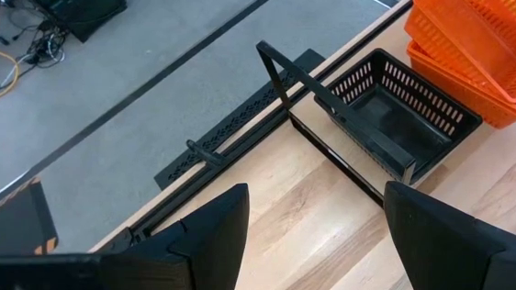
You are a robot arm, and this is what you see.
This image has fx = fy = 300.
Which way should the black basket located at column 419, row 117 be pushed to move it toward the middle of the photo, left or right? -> Left.
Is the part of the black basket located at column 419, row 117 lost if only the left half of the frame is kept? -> Yes.
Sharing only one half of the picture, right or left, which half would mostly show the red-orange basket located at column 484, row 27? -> Right.
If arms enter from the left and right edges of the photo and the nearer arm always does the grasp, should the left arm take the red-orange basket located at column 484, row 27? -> No.
